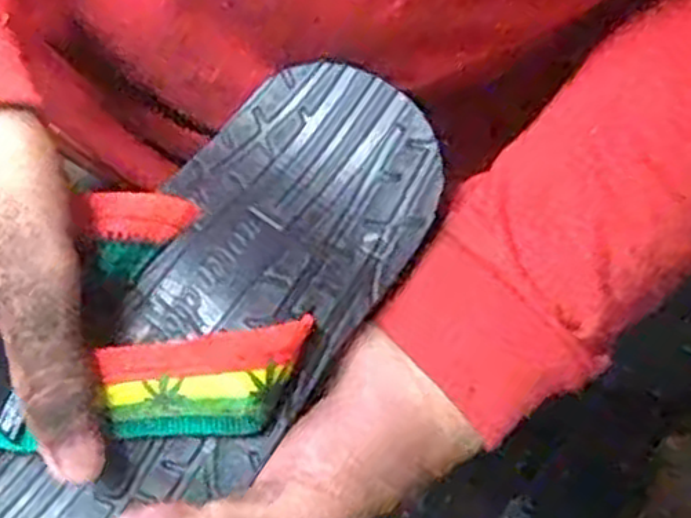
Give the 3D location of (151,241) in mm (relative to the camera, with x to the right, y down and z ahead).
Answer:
(-63, -5, 303)

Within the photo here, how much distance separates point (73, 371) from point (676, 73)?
0.209 metres

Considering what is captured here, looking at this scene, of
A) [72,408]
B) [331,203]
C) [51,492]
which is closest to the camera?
[72,408]

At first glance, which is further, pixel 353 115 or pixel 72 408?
pixel 353 115

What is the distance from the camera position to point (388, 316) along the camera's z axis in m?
0.326

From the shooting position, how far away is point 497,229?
0.331 metres

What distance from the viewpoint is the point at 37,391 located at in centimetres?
25.5

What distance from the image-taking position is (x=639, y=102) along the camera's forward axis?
0.325m

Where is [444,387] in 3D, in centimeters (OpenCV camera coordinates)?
(3.0, 4.1, 31.6)

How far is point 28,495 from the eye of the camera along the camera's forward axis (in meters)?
0.292

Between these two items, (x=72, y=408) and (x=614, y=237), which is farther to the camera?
(x=614, y=237)

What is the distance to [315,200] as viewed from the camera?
0.327m

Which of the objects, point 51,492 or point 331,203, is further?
point 331,203

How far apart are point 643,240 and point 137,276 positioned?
6.29 inches

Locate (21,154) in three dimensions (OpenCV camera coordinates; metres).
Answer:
(-0.088, -0.028, 0.246)

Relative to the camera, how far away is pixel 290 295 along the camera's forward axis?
30.8 cm

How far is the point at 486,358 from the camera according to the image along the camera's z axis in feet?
1.048

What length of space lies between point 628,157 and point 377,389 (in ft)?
0.358

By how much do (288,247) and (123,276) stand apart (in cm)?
5.6

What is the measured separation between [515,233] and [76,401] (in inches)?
6.10

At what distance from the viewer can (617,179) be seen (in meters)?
0.324

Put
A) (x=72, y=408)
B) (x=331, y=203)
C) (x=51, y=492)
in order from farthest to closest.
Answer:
(x=331, y=203), (x=51, y=492), (x=72, y=408)

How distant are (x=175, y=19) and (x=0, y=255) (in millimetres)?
127
